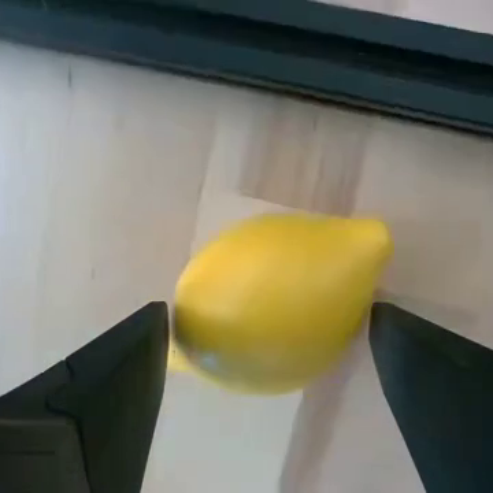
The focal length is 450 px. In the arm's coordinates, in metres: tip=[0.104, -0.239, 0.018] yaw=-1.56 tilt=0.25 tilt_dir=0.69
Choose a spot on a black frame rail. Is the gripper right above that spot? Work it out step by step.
Black frame rail: at (215, 56)
Spot straight below the gripper: (288, 292)
Gap right in the picture ~ -0.018 m
Gap up in the picture ~ 0.064 m
Picture right, in the arm's axes = (cos(yaw), sin(yaw)) = (cos(-1.56), sin(-1.56)) = (0.011, -1.000)
Picture up, in the arm's axes = (-sin(yaw), cos(yaw)) = (1.000, 0.011)
Move = gap right * picture right + gap up * picture up = -0.018 * (0.011, -1.000) + 0.064 * (1.000, 0.011) = (0.064, 0.019) m
Goal = tip + move = (0.104, -0.239) + (0.064, 0.019) = (0.168, -0.220) m
Distance to move = sqrt(0.064**2 + 0.019**2) = 0.067 m
Lined up (within 0.02 m)? 0.067 >= 0.02, so no
